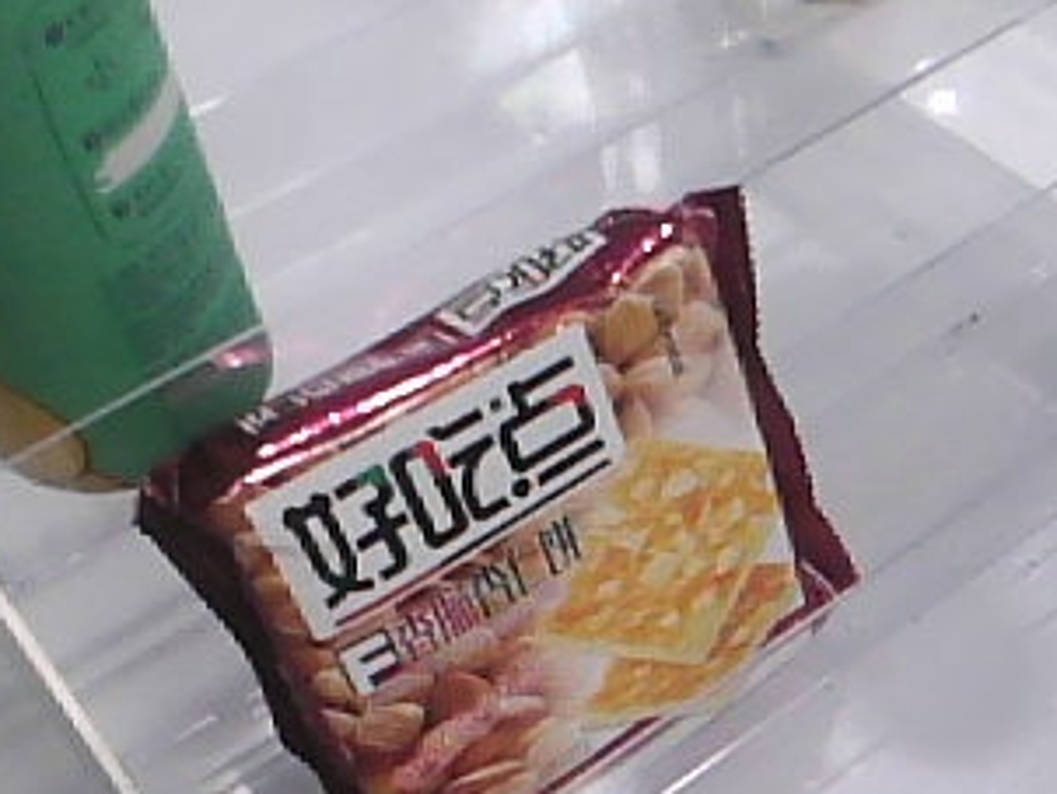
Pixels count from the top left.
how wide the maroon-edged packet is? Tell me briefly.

Maybe 13.5 cm.

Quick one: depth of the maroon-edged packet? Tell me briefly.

The camera is 36.7 cm from the maroon-edged packet.

